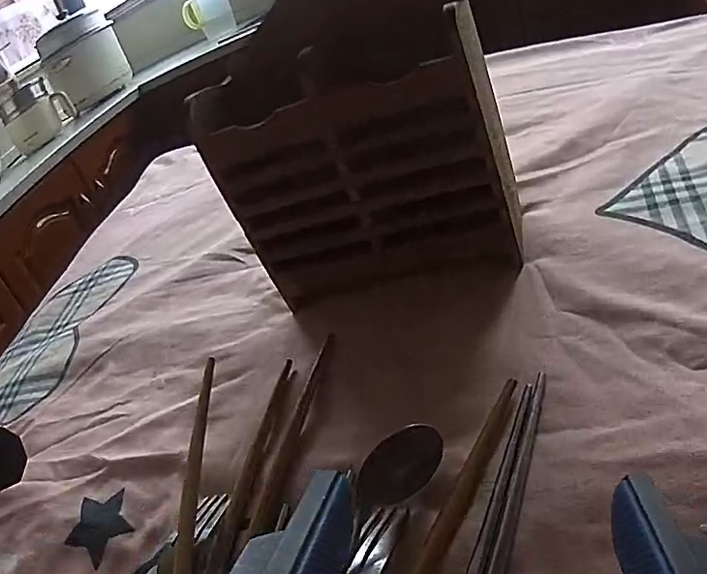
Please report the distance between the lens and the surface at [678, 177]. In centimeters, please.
About 30.9 centimeters.

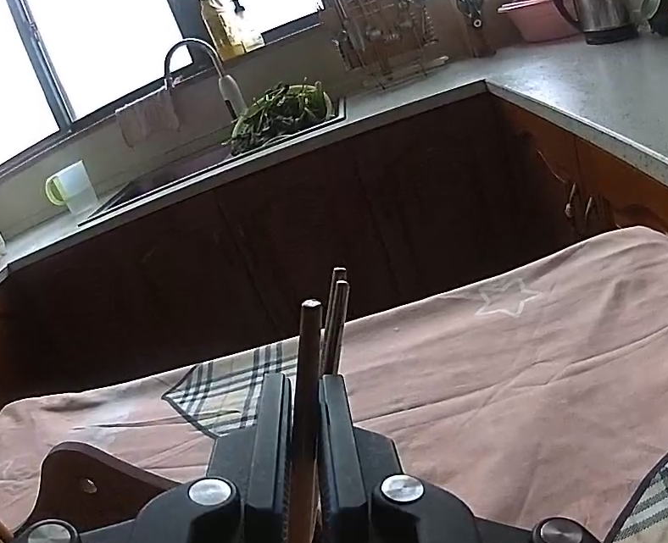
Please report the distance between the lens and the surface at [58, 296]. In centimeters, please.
About 140.7 centimeters.

